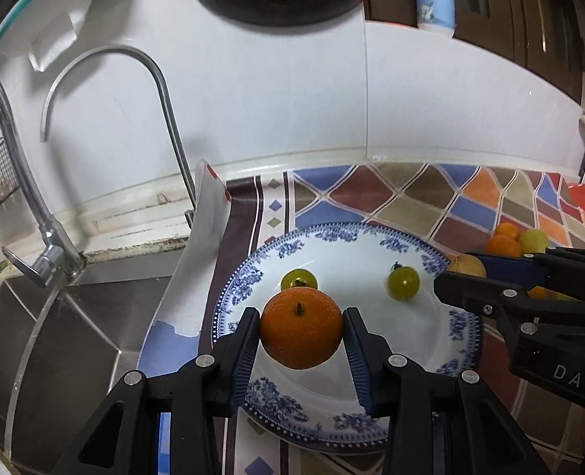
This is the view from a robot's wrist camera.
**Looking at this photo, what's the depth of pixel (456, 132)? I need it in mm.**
310 millimeters

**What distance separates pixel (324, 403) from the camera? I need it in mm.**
132 millimeters

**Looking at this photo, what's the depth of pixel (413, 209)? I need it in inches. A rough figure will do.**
12 inches

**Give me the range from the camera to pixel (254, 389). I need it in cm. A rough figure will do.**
14 centimeters

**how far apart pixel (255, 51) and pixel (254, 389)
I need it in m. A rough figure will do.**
0.34 meters

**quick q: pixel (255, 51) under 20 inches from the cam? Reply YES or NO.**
YES

